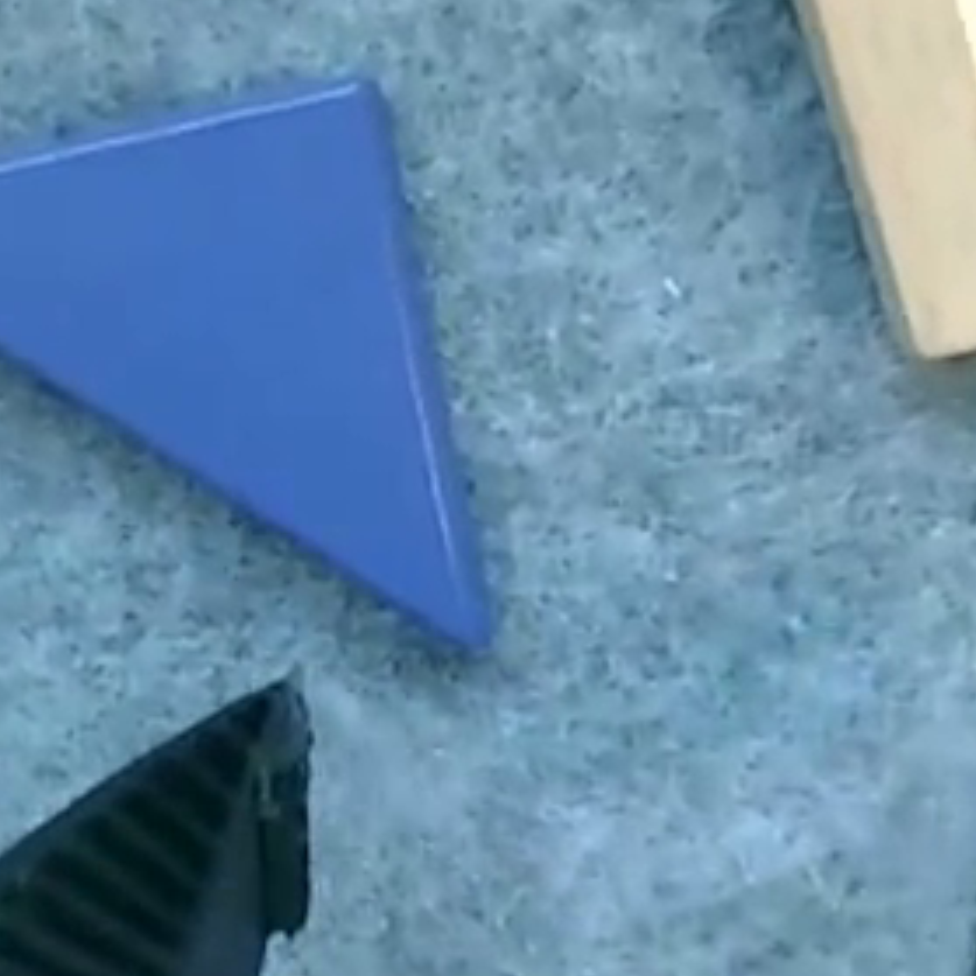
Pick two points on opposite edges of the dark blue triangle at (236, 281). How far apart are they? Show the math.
Real size ≈ 3.2 cm
Edge pixels: (138, 435), (365, 82)
Size in the image = √((365 − 138)² + (435 − 82)²) = 420 px
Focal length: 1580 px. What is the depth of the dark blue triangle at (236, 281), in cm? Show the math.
Depth = focal length × real size ÷ size in the image = 1580 × 3.2 ÷ 420 = 12.0 cm
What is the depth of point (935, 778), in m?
0.130
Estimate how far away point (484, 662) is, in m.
0.132
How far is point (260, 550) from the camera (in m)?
0.132
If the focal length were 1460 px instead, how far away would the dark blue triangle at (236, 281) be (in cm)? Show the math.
Depth = focal length × real size ÷ size in the image = 1460 × 3.2 ÷ 420 = 11.1 cm
